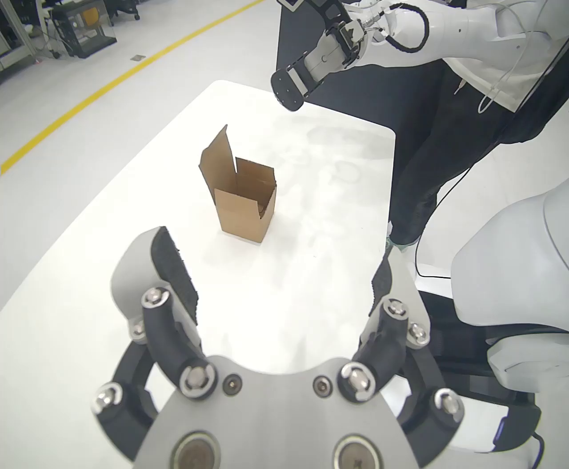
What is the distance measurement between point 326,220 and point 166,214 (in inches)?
13.03

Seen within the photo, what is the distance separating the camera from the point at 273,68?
2.144m

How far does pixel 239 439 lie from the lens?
47 mm

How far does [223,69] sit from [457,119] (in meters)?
2.223

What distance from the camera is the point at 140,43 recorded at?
2.149 meters

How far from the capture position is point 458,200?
1.517 meters

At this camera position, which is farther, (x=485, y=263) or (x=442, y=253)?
(x=442, y=253)

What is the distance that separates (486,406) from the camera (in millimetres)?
563

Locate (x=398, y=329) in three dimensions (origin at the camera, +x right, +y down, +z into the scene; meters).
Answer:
(0.046, 0.034, 0.078)

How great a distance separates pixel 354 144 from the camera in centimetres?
58.0

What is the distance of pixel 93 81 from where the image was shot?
1.732 meters

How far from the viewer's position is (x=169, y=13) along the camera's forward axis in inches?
105.62

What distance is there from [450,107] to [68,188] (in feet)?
6.034

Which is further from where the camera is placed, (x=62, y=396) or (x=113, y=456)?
(x=62, y=396)

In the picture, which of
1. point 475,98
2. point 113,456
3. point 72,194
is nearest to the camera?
point 113,456

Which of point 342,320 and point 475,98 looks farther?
point 475,98

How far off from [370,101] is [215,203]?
1.132 metres

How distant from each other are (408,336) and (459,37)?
0.513m

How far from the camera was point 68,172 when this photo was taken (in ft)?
4.070

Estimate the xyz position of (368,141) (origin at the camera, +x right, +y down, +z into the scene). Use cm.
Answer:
(25.8, -27.3, 59.2)

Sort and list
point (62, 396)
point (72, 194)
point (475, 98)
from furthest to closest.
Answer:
point (72, 194) → point (475, 98) → point (62, 396)

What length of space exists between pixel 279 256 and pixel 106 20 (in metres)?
3.496

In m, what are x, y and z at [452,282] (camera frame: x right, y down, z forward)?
(0.321, 0.082, 0.375)
